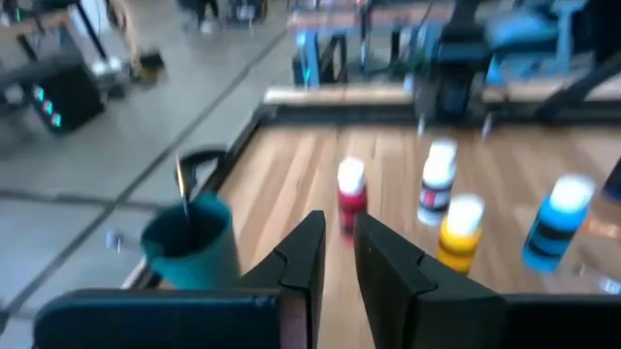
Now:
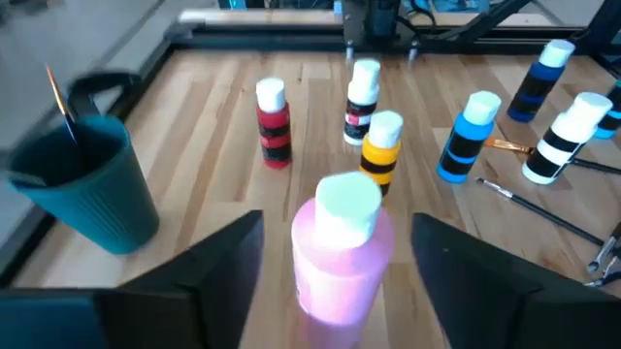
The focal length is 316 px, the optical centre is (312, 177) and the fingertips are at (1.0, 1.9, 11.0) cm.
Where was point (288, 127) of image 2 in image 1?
[366, 206]
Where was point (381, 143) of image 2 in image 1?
[461, 230]
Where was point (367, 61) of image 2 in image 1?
[444, 144]
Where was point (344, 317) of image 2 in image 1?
out of view
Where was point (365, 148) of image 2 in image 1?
[443, 232]
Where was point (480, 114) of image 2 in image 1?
[570, 204]
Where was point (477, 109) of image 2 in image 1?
[566, 197]
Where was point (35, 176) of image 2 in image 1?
[158, 247]
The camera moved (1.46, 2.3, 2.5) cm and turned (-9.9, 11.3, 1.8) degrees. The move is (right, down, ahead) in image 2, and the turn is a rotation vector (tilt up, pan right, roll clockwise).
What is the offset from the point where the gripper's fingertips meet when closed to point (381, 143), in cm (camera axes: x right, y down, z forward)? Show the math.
Match in image 1: (461, 230)
Lens distortion: small
Corrected for the turn = (461, 230) rotated by (9.9, -11.3, -1.8) degrees = (390, 170)
Disparity in y = 170 - 143 = 27 px
Pixels from centre = 170 - 177 = -7 px
Depth = (focal length * move down - pixels from centre * move ahead) / disparity = (316 * 2.3 - (-7) * 2.5) / 27 = (726.8 - (-17.5)) / 27 = 744.3 / 27 = 27.6 cm
Right of the camera = (x - centre x) * depth / focal length = (381 - 312) * 27.6 / 316 = 6.0 cm
Down from the camera = (y - centre y) * depth / focal length = (143 - 177) * 27.6 / 316 = -3.0 cm
From the fingertips = (right, down, depth) - fingertips = (6.0, -3.0, 27.6) - (1.0, 1.9, 11.0) = (5.0, -4.9, 16.6) cm
Is that point where the fingertips would close? no
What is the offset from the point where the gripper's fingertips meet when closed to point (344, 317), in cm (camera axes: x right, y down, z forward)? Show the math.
Match in image 1: out of view, so can't triangulate
Depth by eye ≈ 15.1 cm
Right of the camera = (x - centre x) * depth / focal length = (344 - 312) * 15.1 / 316 = 1.5 cm
Down from the camera = (y - centre y) * depth / focal length = (317 - 177) * 15.1 / 316 = 6.7 cm
From the fingertips = (right, down, depth) - fingertips = (1.5, 6.7, 15.1) - (1.0, 1.9, 11.0) = (0.5, 4.8, 4.1) cm
Is that point where the fingertips would close? no
